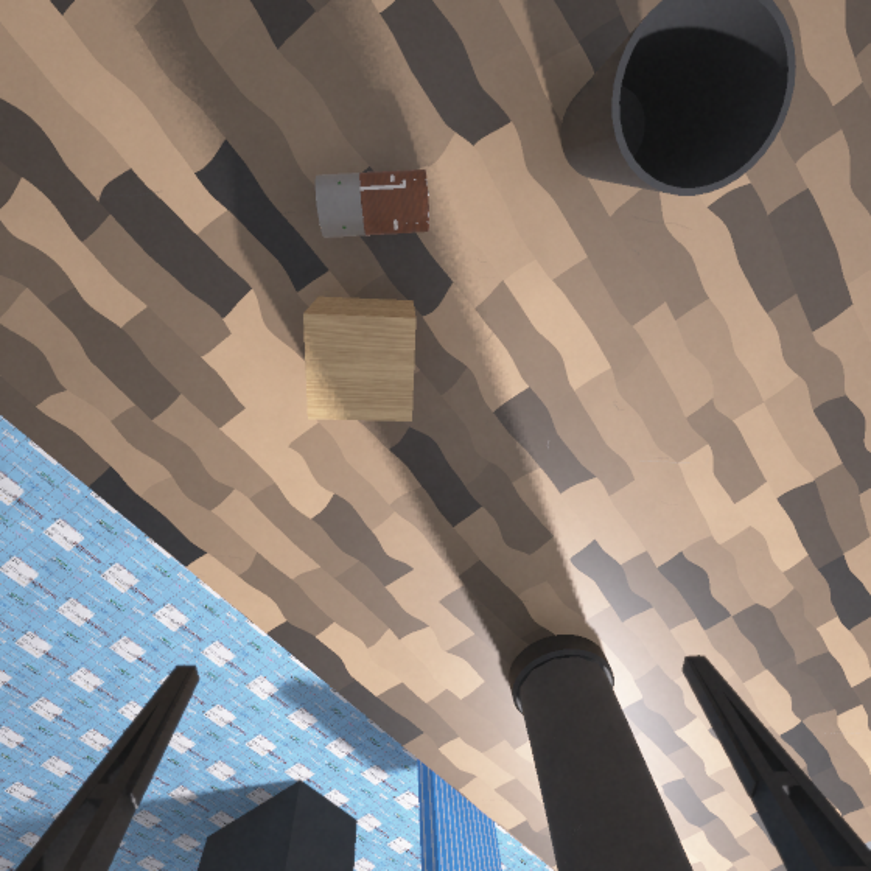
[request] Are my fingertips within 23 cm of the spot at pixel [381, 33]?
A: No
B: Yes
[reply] A: No
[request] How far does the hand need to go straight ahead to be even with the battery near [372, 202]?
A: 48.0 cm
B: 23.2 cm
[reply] B: 23.2 cm
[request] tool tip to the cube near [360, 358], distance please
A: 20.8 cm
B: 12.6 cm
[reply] A: 20.8 cm
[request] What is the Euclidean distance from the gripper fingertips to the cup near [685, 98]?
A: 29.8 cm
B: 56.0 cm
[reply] A: 29.8 cm
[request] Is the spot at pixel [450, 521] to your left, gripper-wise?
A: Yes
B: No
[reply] B: No
